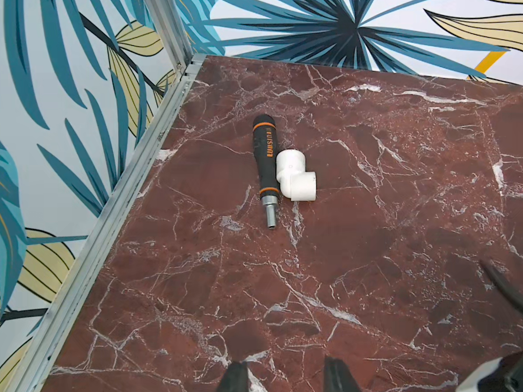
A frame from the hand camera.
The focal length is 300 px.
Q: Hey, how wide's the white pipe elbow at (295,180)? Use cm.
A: 4.9 cm.
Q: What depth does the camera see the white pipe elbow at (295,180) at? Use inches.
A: 14.3 in.
